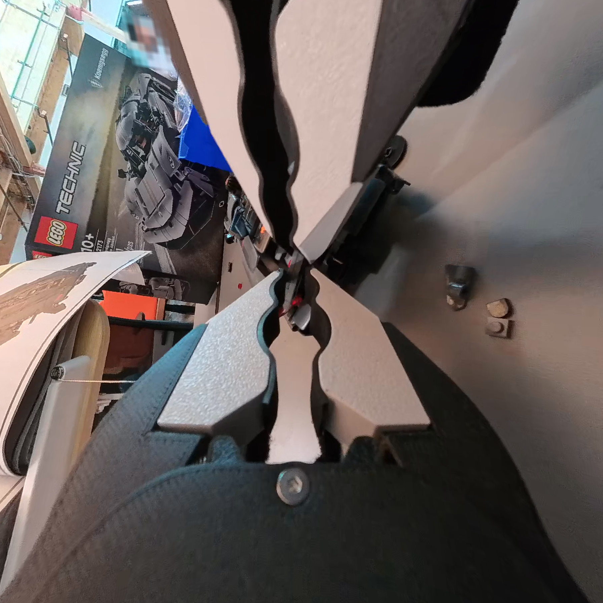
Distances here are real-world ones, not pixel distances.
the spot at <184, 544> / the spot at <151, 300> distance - 1803 mm
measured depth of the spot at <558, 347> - 105 mm
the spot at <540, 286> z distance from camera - 112 mm
